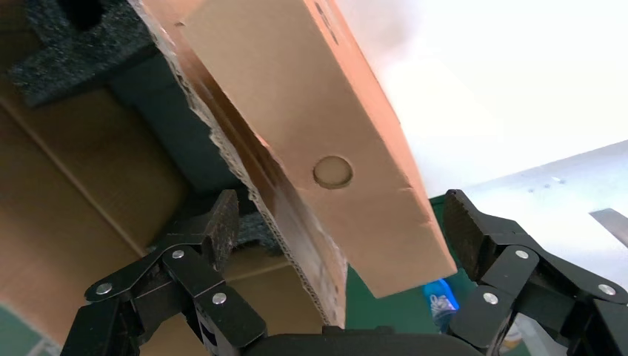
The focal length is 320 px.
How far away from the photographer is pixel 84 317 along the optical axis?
3.26 inches

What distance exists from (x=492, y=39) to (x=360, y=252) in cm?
30.8

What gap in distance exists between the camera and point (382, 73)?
1.237 feet

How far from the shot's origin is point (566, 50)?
1.141ft

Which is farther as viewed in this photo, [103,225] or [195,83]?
[103,225]

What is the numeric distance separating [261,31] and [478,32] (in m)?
0.31

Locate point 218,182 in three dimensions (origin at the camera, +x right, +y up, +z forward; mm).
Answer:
(-157, -1, 524)

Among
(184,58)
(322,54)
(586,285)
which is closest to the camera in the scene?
(586,285)

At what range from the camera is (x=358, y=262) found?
183mm

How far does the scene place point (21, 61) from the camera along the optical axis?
34.5cm

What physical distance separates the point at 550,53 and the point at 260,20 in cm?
37.1

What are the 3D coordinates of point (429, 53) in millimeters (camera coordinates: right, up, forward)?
(130, 144, 362)

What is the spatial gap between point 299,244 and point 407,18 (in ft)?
0.87

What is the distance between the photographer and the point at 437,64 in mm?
368

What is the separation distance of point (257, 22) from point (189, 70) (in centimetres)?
8.0

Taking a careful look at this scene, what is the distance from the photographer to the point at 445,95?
388 millimetres

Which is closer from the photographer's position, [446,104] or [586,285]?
[586,285]

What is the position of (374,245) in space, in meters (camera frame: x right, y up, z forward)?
(0.032, -0.034, 0.176)

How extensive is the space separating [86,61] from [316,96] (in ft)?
1.07

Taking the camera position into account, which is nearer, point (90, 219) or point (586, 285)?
point (586, 285)

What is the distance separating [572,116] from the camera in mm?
387

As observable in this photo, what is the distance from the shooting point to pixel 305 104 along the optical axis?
0.14 m

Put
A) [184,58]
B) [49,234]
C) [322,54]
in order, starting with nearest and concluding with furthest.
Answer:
[322,54], [184,58], [49,234]
